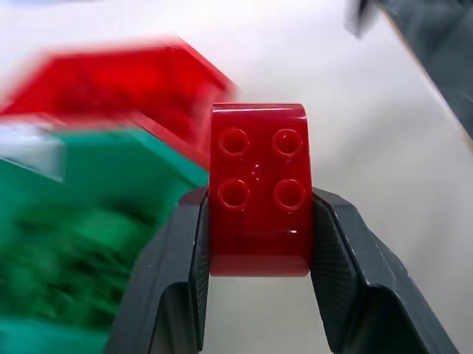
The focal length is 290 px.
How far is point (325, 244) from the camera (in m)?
0.072
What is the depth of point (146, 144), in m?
0.177
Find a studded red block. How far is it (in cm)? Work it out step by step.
Location: (260, 189)
Endpoints: (260, 104), (260, 276)
Size in the image = 276 − 104 = 172 px
True size ≈ 5.2 cm
Distance from the camera = focal length × true size ÷ size in the image = 290 × 5.2 ÷ 172 = 8.8 cm
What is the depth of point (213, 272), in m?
0.087
